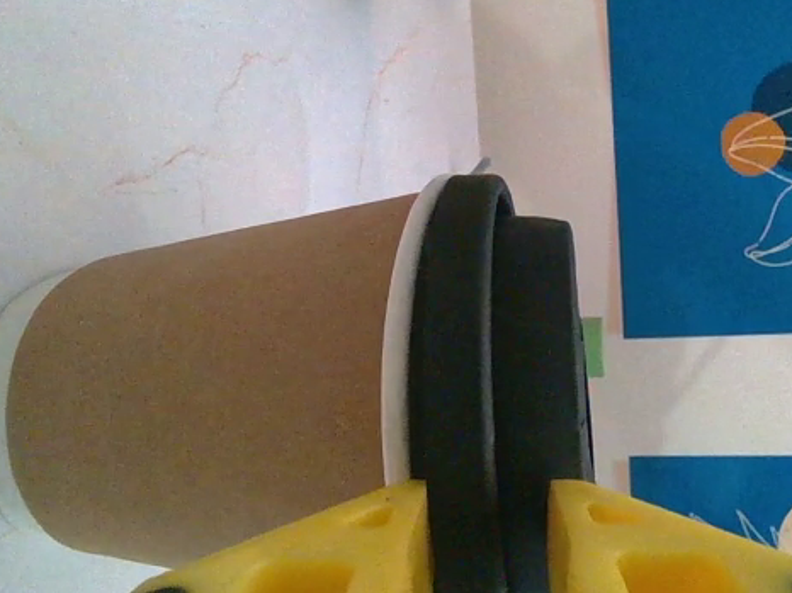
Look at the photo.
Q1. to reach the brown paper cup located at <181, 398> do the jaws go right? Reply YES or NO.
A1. NO.

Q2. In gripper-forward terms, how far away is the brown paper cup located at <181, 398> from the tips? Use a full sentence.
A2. The along-axis distance from the fingertips to the brown paper cup located at <181, 398> works out to 20 millimetres.

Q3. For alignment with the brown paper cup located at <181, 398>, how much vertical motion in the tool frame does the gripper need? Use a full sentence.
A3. On the wrist cam picture, the brown paper cup located at <181, 398> is away from where the fingers aim, vertically, by 4 millimetres up.

